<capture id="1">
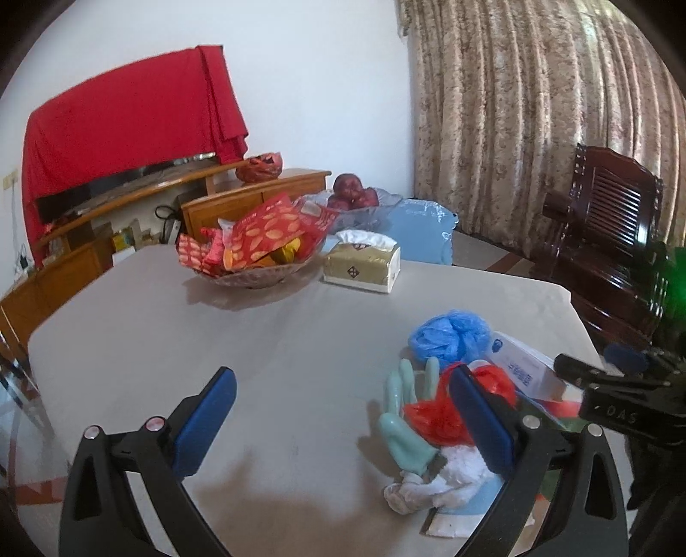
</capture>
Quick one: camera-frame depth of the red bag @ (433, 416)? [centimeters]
16

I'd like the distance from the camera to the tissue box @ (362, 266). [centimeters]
42

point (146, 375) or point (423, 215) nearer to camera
point (146, 375)

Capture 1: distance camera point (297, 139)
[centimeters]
158

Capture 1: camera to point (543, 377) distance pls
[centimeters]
16

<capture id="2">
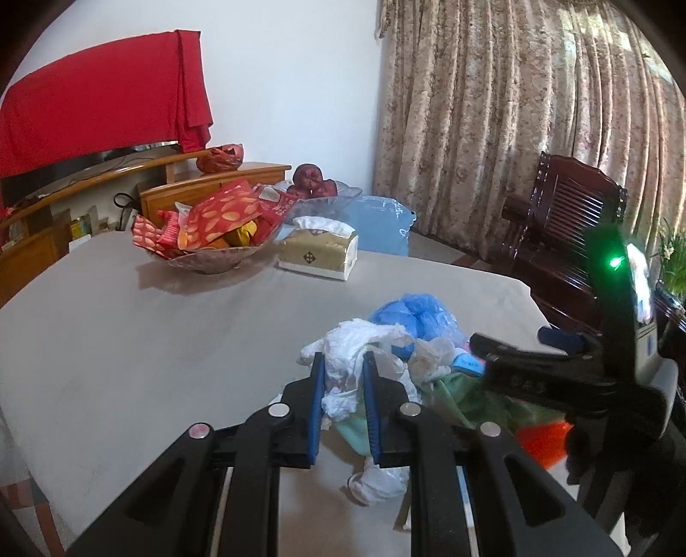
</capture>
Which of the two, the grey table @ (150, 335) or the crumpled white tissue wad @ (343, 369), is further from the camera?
grey table

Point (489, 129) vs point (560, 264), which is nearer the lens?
point (560, 264)

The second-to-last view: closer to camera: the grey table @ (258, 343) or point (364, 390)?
point (364, 390)

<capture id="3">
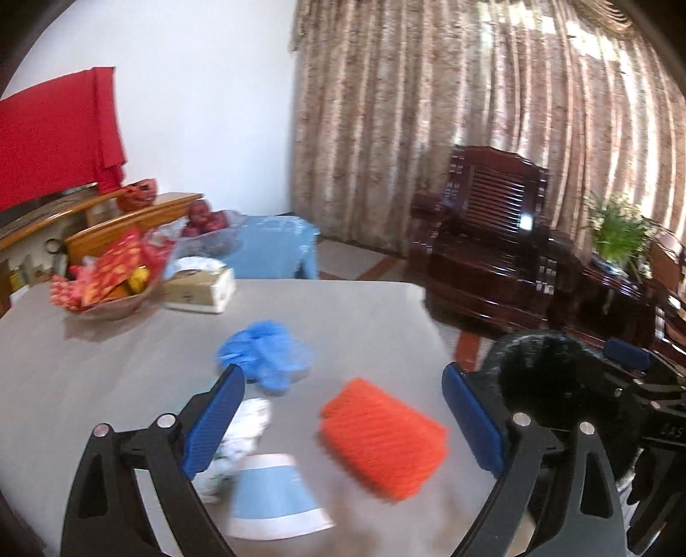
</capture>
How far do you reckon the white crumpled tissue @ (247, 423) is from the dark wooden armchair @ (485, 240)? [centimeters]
171

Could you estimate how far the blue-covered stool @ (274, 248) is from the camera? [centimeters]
71

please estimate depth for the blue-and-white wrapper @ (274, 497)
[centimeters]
15

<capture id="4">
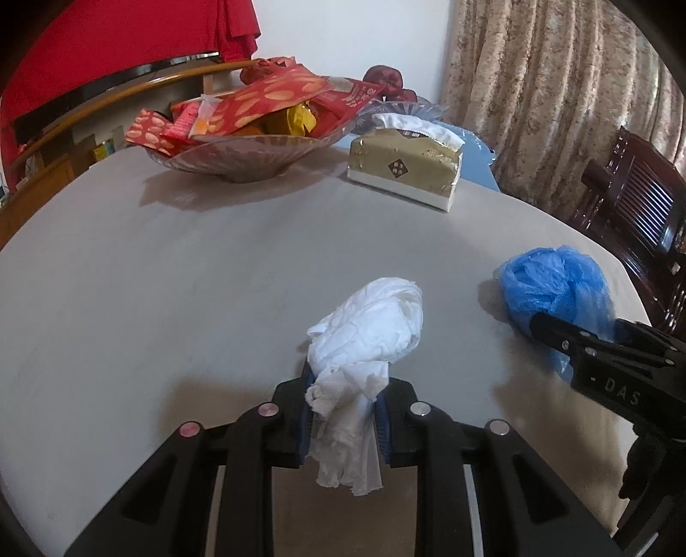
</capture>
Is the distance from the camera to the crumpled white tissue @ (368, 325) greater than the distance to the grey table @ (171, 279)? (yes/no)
No

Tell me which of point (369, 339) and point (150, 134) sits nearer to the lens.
point (369, 339)

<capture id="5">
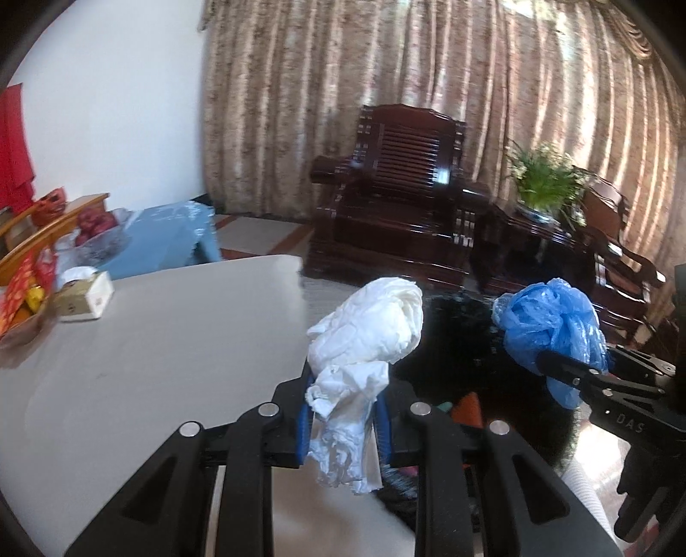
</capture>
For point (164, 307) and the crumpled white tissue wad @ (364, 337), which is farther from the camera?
point (164, 307)

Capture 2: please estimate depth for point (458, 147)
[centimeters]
171

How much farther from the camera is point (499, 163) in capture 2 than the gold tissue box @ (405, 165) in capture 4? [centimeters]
127

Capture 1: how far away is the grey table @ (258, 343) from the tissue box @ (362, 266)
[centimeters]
20

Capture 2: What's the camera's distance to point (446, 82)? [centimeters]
151

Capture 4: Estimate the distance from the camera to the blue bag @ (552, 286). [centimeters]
13

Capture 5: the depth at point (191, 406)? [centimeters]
23

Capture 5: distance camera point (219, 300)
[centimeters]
39

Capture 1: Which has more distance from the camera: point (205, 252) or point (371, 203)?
point (371, 203)

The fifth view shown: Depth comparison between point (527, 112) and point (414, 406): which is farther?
point (527, 112)

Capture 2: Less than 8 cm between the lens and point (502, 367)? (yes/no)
No

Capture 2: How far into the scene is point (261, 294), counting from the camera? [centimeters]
38

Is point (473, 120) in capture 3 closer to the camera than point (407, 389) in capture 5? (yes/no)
No

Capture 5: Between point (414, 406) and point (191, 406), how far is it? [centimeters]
26

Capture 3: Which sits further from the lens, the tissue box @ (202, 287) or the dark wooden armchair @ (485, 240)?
dark wooden armchair

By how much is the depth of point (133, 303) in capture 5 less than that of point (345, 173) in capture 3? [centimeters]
173

